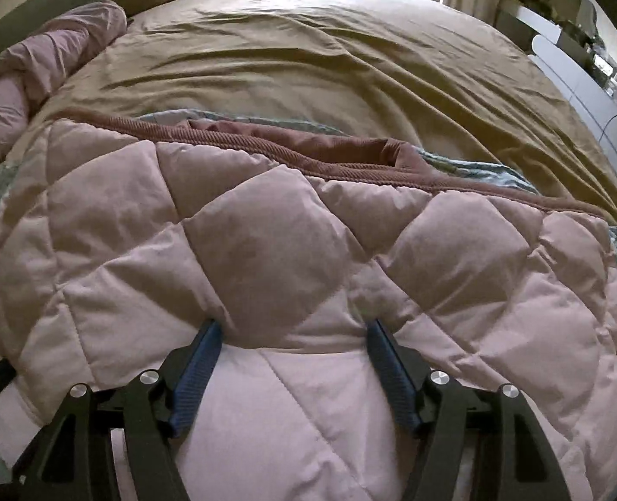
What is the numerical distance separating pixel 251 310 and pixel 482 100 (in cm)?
36.2

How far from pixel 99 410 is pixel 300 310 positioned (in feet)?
0.296

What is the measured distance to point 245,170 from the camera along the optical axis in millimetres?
125

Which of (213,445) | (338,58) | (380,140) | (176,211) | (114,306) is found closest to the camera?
(213,445)

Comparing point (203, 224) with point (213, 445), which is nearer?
point (213, 445)

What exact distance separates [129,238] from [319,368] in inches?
4.29

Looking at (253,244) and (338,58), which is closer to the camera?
(253,244)

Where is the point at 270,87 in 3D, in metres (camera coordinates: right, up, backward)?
(-0.040, 0.182, -0.252)

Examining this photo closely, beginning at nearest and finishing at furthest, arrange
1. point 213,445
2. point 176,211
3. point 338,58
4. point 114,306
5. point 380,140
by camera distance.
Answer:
point 213,445
point 114,306
point 176,211
point 380,140
point 338,58

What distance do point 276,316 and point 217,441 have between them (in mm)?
59

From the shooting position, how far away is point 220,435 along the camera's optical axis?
0.238 ft

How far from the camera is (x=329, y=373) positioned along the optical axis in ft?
0.330

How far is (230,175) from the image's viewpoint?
123mm

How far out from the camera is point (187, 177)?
12.1 centimetres

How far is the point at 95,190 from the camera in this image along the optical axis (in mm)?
104

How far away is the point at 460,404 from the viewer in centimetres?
5.8

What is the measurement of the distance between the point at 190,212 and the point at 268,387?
8.9 centimetres

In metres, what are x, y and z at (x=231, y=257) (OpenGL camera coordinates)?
(-0.034, -0.003, -0.113)

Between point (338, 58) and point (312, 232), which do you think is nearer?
point (312, 232)

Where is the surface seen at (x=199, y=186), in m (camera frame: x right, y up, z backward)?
(-0.053, 0.032, -0.121)

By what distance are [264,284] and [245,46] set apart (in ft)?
1.299

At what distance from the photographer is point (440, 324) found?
10.7 centimetres

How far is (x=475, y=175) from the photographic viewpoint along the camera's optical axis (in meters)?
0.193
